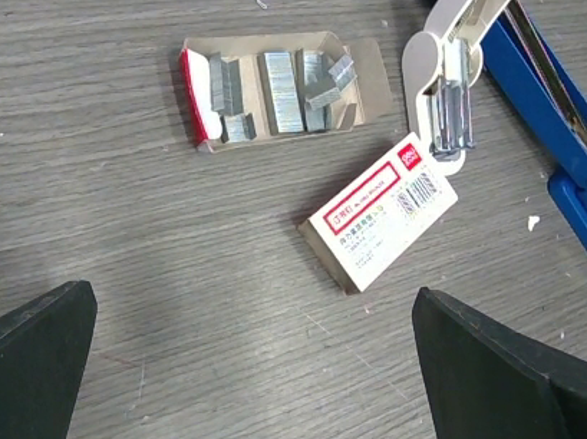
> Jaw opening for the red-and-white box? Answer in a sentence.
A grasp on the red-and-white box requires a jaw opening of about 3.7 centimeters.
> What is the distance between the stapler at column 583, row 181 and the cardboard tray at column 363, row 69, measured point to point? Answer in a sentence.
The 3D distance between the stapler and the cardboard tray comes to 13.9 centimeters.
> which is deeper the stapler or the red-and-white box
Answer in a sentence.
Between the stapler and the red-and-white box, the more distant from the lens is the stapler.
